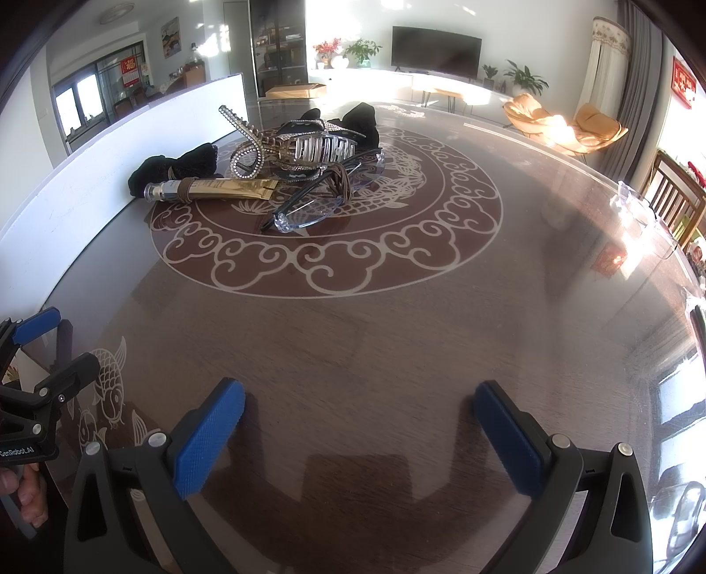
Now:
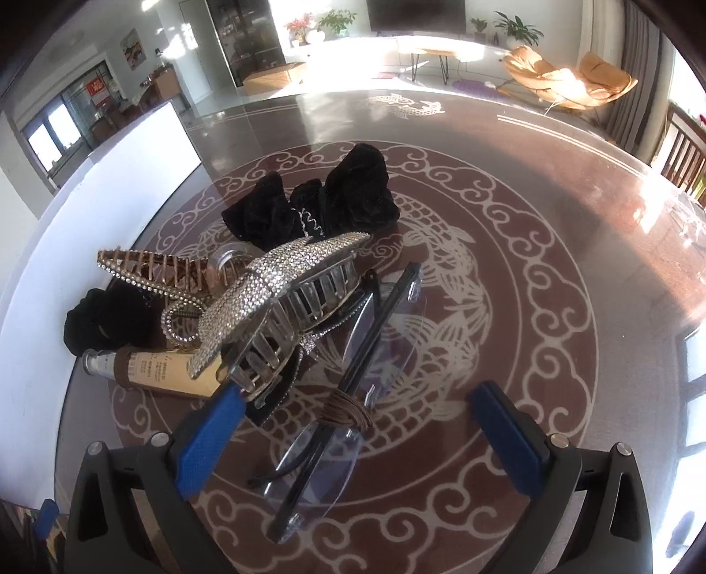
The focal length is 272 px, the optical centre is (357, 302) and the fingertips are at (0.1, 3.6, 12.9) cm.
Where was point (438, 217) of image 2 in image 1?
[402, 151]
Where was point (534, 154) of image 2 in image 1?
[480, 140]
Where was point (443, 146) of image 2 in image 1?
[415, 129]
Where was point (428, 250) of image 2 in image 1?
[393, 159]
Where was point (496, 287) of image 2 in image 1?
[430, 174]
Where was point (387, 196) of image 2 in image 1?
[372, 127]
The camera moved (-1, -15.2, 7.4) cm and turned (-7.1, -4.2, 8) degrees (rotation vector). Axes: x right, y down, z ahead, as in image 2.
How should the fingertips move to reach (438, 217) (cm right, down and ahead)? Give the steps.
Match in image 1: (402, 151)
Lens distortion: too large to triangulate
Depth ≈ 16.7 cm
Right of the camera ≈ 5.3 cm
Down from the camera ≈ -5.6 cm
From the fingertips = (right, down, depth) - fingertips = (5.3, -5.6, 16.7) - (0.1, 3.6, 12.9) = (5.2, -9.2, 3.8) cm
Would closing now pinch that exact spot? no
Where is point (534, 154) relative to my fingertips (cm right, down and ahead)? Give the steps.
Match in image 1: (480, 140)
Lens distortion: too large to triangulate
Depth ≈ 19.9 cm
Right of the camera ≈ 17.7 cm
Down from the camera ≈ -14.8 cm
From the fingertips = (right, down, depth) - fingertips = (17.7, -14.8, 19.9) - (0.1, 3.6, 12.9) = (17.6, -18.4, 7.0) cm
Would closing now pinch that exact spot? no
